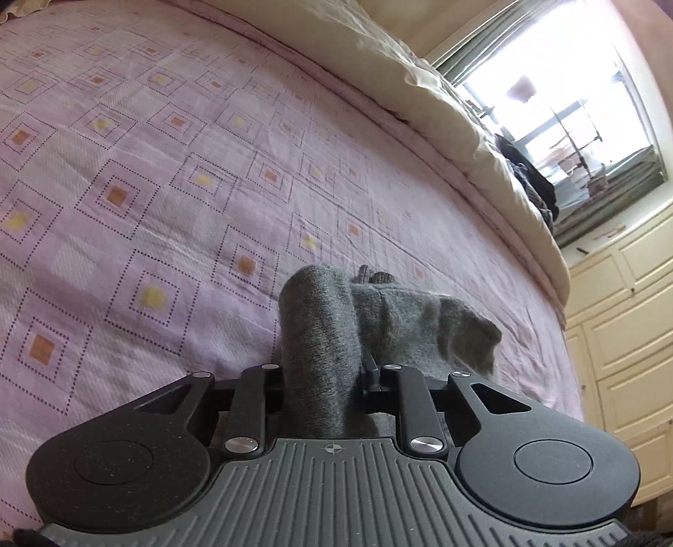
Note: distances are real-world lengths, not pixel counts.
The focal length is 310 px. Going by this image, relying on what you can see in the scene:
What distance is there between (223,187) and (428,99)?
1.276ft

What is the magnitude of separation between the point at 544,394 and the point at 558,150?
89.55 inches

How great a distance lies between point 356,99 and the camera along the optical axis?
15.43 inches

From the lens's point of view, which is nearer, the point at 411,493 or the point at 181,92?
the point at 411,493

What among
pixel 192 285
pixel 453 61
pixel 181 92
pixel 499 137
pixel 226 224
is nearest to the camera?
pixel 192 285

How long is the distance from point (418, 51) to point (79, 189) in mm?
1888

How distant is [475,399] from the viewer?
0.242 ft

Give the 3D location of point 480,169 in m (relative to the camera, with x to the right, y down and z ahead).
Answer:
(0.280, -0.211, 0.517)

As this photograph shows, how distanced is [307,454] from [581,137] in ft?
8.993

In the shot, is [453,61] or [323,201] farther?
[453,61]

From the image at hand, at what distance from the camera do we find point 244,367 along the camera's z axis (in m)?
0.133

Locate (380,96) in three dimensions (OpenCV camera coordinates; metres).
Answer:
(0.070, -0.271, 0.399)

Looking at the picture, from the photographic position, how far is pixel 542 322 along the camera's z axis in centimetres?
57.3

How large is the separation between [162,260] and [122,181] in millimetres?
51

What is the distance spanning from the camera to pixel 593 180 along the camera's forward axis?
1617 millimetres

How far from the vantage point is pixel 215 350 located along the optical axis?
0.418ft

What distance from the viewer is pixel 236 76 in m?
0.245

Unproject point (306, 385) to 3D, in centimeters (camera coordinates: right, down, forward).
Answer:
(-0.9, 3.6, 10.4)

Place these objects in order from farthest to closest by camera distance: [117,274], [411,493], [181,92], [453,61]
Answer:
[453,61], [181,92], [117,274], [411,493]

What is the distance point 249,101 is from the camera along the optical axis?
23.7 cm

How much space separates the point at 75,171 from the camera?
110 millimetres

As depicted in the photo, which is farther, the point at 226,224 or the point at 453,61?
the point at 453,61

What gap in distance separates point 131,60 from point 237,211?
176 mm
